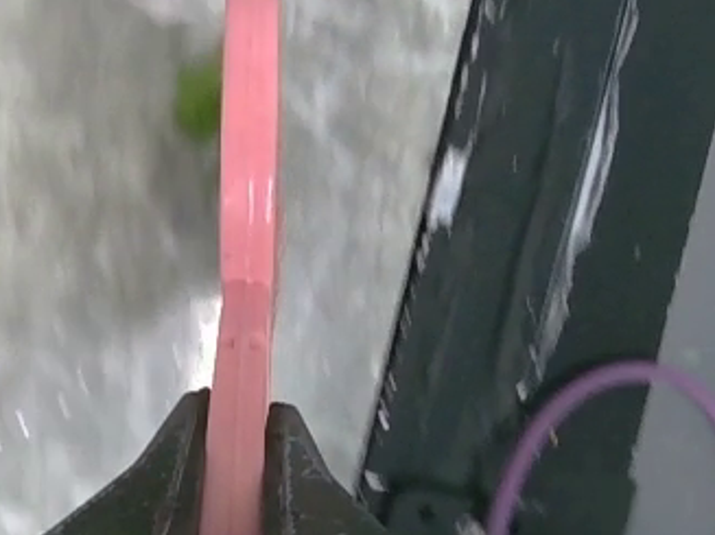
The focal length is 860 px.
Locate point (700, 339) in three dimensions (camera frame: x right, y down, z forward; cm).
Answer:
(15.0, 3.2, 38.6)

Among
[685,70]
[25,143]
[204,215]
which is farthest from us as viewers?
[685,70]

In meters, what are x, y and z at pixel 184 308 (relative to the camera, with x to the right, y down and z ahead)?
(-0.064, 0.015, 0.312)

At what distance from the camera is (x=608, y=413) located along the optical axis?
0.372 metres

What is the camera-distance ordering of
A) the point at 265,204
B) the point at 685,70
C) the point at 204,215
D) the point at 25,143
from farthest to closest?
the point at 685,70 > the point at 204,215 > the point at 25,143 > the point at 265,204

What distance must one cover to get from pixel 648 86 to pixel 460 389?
14.8cm

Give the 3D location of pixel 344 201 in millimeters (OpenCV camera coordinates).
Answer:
(-5, -25, 330)

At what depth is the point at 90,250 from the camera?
0.981 ft

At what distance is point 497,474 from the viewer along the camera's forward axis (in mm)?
357

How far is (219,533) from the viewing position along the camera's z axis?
0.281ft

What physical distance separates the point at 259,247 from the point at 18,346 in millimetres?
182

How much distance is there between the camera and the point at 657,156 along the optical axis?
0.371 metres

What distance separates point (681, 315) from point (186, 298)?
8.43 inches

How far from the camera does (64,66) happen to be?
0.292m

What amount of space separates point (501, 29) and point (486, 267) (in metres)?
0.094

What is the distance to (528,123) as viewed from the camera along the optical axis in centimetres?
35.2

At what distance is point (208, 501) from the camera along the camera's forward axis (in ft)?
0.305

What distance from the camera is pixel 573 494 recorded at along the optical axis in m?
0.369

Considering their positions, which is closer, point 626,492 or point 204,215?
point 204,215

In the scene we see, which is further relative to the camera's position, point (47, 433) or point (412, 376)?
point (412, 376)

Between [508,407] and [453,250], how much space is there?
0.070m

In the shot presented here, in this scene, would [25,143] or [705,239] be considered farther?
[705,239]

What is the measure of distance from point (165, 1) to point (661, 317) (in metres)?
0.241
